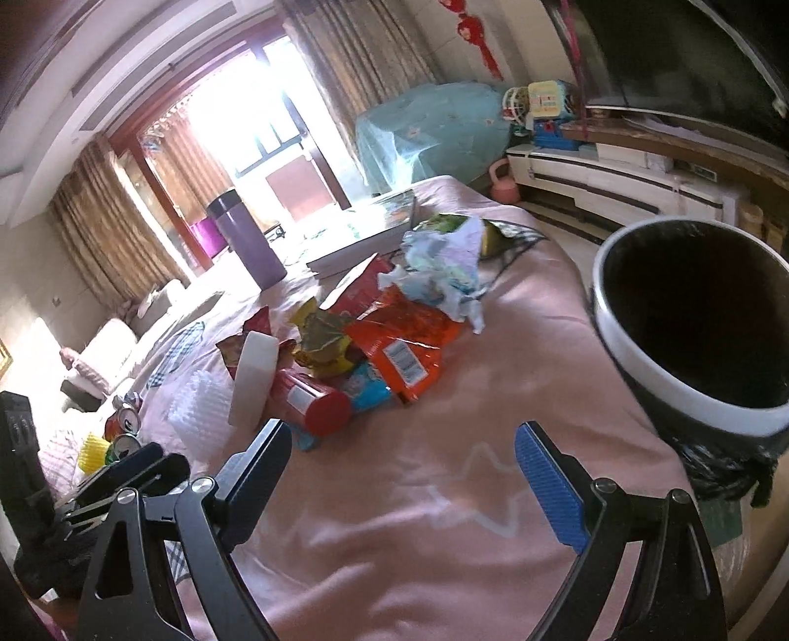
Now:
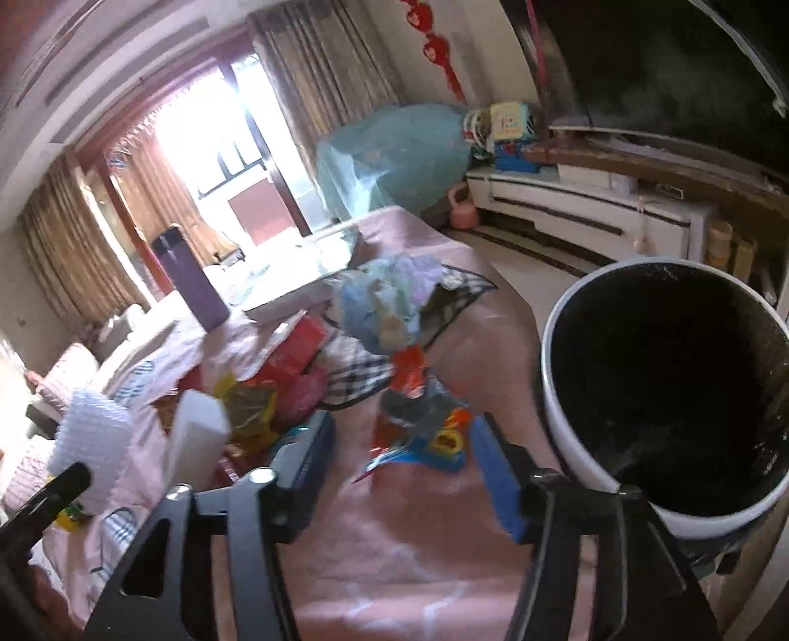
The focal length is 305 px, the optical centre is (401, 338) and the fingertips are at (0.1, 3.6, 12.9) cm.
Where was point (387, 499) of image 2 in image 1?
[462, 406]
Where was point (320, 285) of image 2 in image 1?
[383, 238]
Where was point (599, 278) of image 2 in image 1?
[637, 229]
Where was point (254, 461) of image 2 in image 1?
[332, 384]
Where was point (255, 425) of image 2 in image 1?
[331, 351]
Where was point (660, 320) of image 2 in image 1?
[692, 273]
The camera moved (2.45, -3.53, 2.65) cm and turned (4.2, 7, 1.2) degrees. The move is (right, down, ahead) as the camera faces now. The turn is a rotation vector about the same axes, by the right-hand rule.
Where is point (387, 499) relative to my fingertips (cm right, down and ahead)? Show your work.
In image 1: (462, 406)
Lens distortion: too large to triangulate
Depth by eye ≈ 14.9 cm
Right of the camera ≈ -0.7 cm
Down from the camera ≈ 8.7 cm
Offset = (right, down, depth) - fingertips = (-0.7, 8.7, 14.9) - (0.1, 3.6, 12.9) = (-0.8, 5.1, 2.0) cm
Is that point where the fingertips would close? no
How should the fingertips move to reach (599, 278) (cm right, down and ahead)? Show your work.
In image 1: (637, 229)
Lens distortion: too large to triangulate
Depth by eye ≈ 18.3 cm
Right of the camera ≈ 14.3 cm
Down from the camera ≈ -4.4 cm
Offset = (right, down, depth) - fingertips = (14.3, -4.4, 18.3) - (0.1, 3.6, 12.9) = (14.2, -8.0, 5.4) cm
Is that point where the fingertips would close? no
